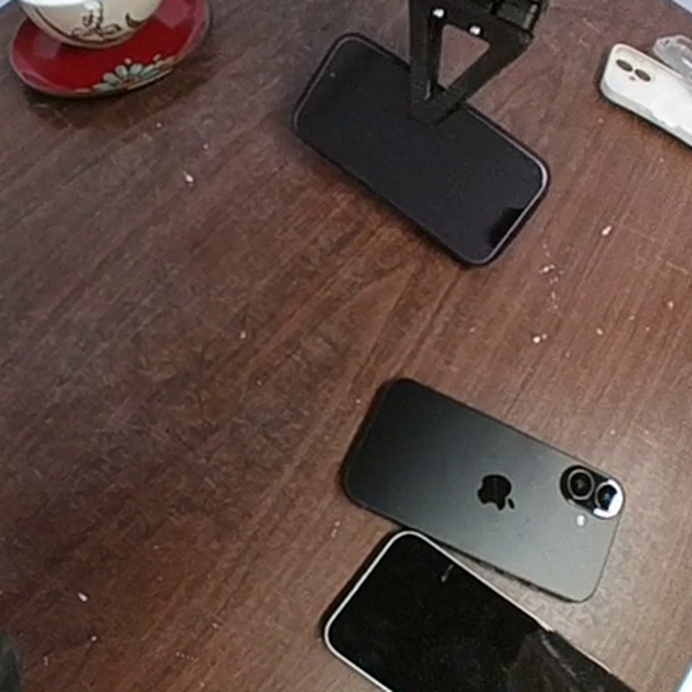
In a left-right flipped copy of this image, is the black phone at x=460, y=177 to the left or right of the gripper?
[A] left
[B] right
A
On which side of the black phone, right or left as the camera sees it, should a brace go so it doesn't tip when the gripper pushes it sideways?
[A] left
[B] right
B
